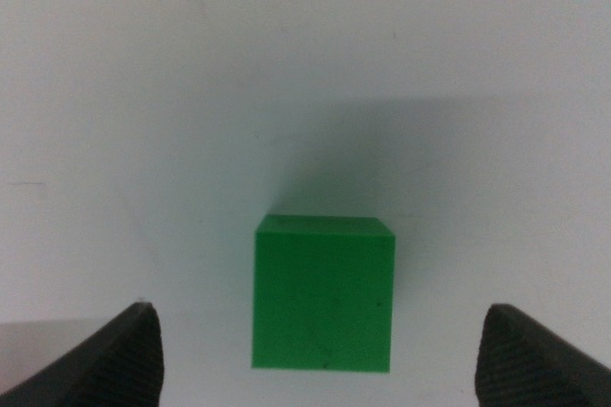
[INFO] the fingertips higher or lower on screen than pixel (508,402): higher
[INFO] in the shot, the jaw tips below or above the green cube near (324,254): below
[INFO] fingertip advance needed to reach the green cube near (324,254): 2.5 in
